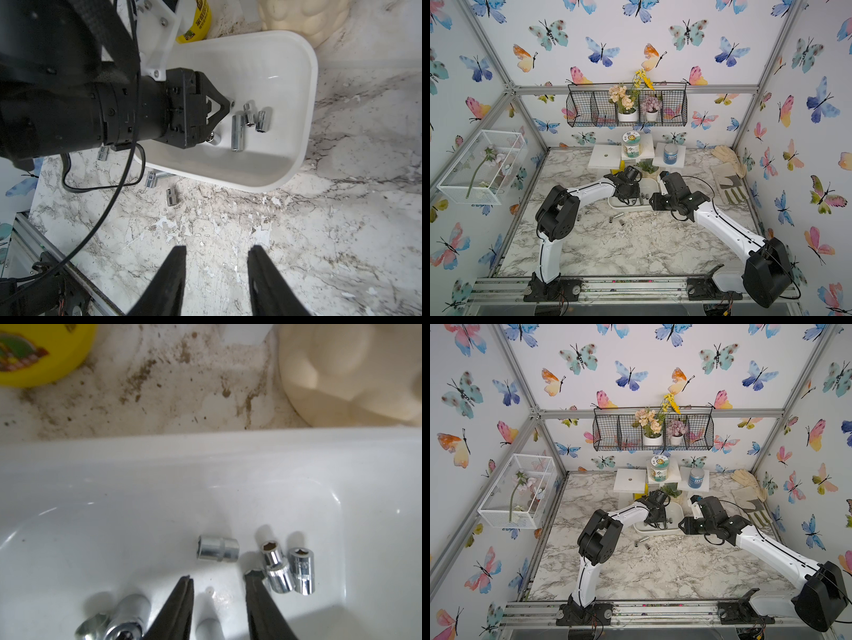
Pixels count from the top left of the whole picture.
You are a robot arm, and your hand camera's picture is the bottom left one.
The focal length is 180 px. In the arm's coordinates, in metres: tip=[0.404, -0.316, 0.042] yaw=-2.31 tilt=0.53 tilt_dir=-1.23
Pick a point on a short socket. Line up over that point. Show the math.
Short socket: pixel (217, 548)
Spot straight below the gripper: (209, 566)
Offset right in the image ~ 0.004 m
Offset up in the image ~ 0.012 m
Image right, in the arm's axes = (cos(yaw), sin(yaw)) = (cos(-2.31), sin(-2.31)) = (-0.674, -0.739)
Image up, in the arm's axes = (-sin(yaw), cos(yaw)) = (0.739, -0.674)
Move = offset right * image right + offset up * image up = 0.004 * (-0.674, -0.739) + 0.012 * (0.739, -0.674) = (0.006, -0.011) m
Goal = tip + move = (0.404, -0.316) + (0.006, -0.011) = (0.410, -0.327) m
Distance to move = sqrt(0.006**2 + (-0.011)**2) = 0.013 m
Lined up already (within 0.02 m)? 0.013 < 0.02, so yes
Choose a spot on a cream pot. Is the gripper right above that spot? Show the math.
Cream pot: pixel (347, 378)
Spot straight below the gripper: (209, 566)
Offset right in the image ~ 0.047 m
Offset up in the image ~ 0.091 m
Image right, in the arm's axes = (cos(yaw), sin(yaw)) = (cos(-2.31), sin(-2.31)) = (-0.674, -0.739)
Image up, in the arm's axes = (-sin(yaw), cos(yaw)) = (0.739, -0.674)
Move = offset right * image right + offset up * image up = 0.047 * (-0.674, -0.739) + 0.091 * (0.739, -0.674) = (0.036, -0.096) m
Goal = tip + move = (0.404, -0.316) + (0.036, -0.096) = (0.440, -0.412) m
Distance to move = sqrt(0.036**2 + (-0.096)**2) = 0.103 m
Lined up (within 0.02 m)? 0.103 >= 0.02, so no
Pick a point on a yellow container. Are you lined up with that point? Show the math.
Yellow container: pixel (18, 353)
Spot straight below the gripper: (209, 566)
Offset right in the image ~ -0.072 m
Offset up in the image ~ 0.091 m
Image right, in the arm's axes = (cos(yaw), sin(yaw)) = (cos(-2.31), sin(-2.31)) = (-0.674, -0.739)
Image up, in the arm's axes = (-sin(yaw), cos(yaw)) = (0.739, -0.674)
Move = offset right * image right + offset up * image up = -0.072 * (-0.674, -0.739) + 0.091 * (0.739, -0.674) = (0.116, -0.008) m
Goal = tip + move = (0.404, -0.316) + (0.116, -0.008) = (0.520, -0.324) m
Distance to move = sqrt(0.116**2 + (-0.008)**2) = 0.116 m
Lined up (within 0.02 m)? 0.116 >= 0.02, so no
